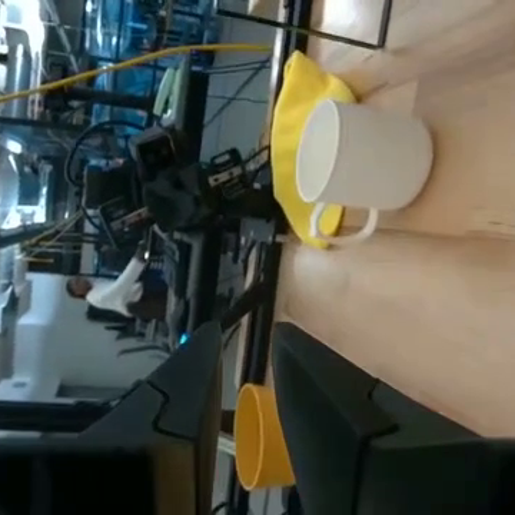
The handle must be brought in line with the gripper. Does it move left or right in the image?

left

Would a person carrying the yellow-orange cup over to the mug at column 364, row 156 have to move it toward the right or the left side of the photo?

right

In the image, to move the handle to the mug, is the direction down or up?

up

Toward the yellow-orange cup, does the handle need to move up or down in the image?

down

